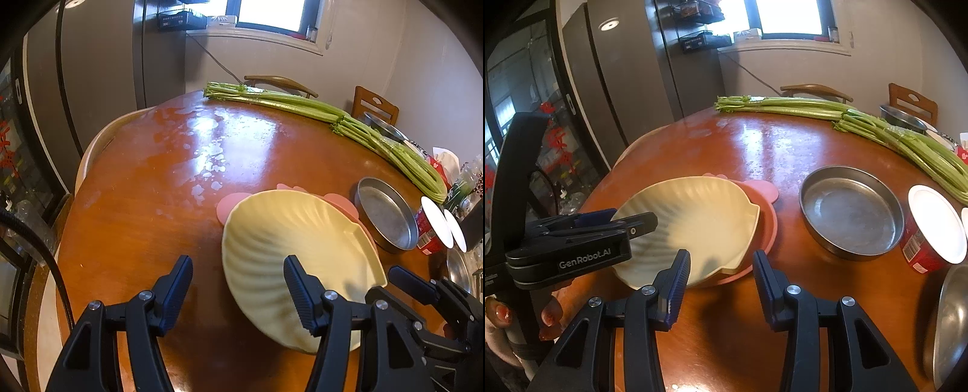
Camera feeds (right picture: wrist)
Measured from the camera, the point at column 774, row 248 is 6.8 in away.
The depth of the steel pan at pixel column 850, row 211 is 7.2 in.
Measured point to point, the pink plate at pixel column 765, row 207 and the steel pan at pixel column 850, row 211 are 4.4 in apart.
The point at column 701, row 222 appears at a camera distance of 7.5 in.
Along the camera's viewing axis, the pink plate at pixel column 765, row 207 is 6.9 in out.
The point at column 648, row 265 appears at a camera distance of 5.8 in.
Measured in 3D, the distance from the point at column 774, row 248 to the point at column 648, row 265 is 4.7 in.
